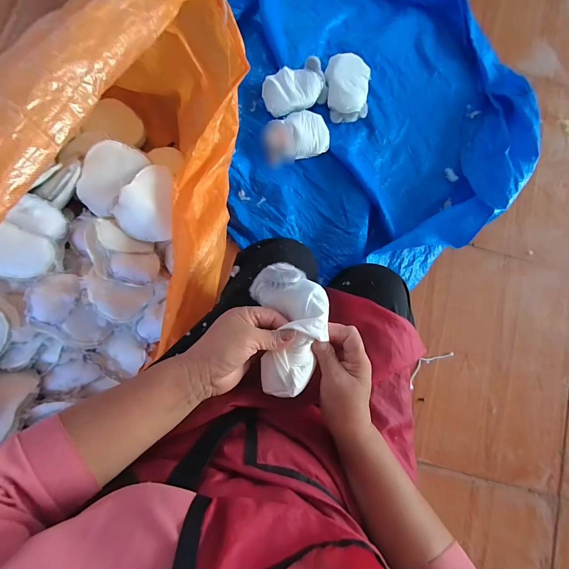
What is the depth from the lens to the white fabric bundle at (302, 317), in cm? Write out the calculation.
Edge pixels: (278, 263), (295, 396)
Actual size parallel to the image plane ≈ 16.2 cm
Apparent size = √((295 - 278)² + (396 - 263)²) = 134 px
Focal length ≈ 300 px
Depth = focal length × actual size / apparent size = 300 × 16.2 / 134 = 36.3 cm
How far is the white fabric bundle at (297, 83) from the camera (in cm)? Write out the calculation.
Edge pixels: (262, 99), (324, 77)
Actual size parallel to the image plane ≈ 18.9 cm
Apparent size = √((324 - 262)² + (99 - 77)²) = 66 px
Depth = focal length × actual size / apparent size = 300 × 18.9 / 66 = 85.9 cm
